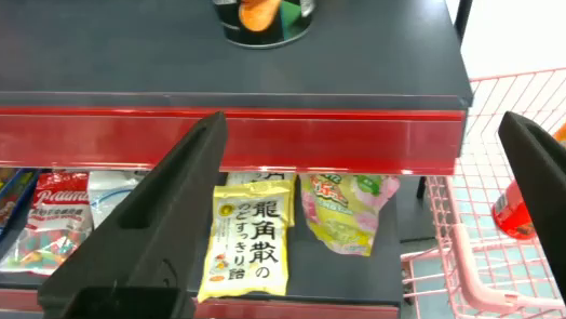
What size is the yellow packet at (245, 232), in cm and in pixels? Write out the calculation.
Physical size ≈ 17.5 cm
Edge pixels: (242, 293), (248, 184)
Size in pixels = √((248 - 242)² + (293 - 184)²) = 109 px
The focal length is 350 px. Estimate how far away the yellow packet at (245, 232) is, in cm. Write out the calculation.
Distance = focal length · physical size / size in pixels = 350 · 17.5 / 109 = 56.2 cm
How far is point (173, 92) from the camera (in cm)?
18.9
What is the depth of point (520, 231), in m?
0.444
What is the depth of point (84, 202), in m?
0.581
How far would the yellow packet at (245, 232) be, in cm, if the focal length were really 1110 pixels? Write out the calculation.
Distance = focal length · physical size / size in pixels = 1110 · 17.5 / 109 = 178.2 cm
